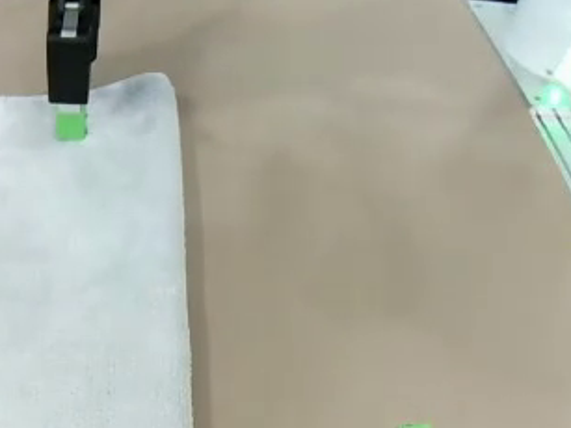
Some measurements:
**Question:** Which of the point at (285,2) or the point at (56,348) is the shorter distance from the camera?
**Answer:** The point at (56,348).

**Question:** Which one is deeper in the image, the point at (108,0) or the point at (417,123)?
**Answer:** The point at (108,0).

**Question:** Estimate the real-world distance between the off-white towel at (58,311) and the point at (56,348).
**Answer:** 26mm.

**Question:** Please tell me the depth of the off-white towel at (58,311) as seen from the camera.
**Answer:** 380mm.

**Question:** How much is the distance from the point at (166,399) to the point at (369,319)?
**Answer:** 131mm.

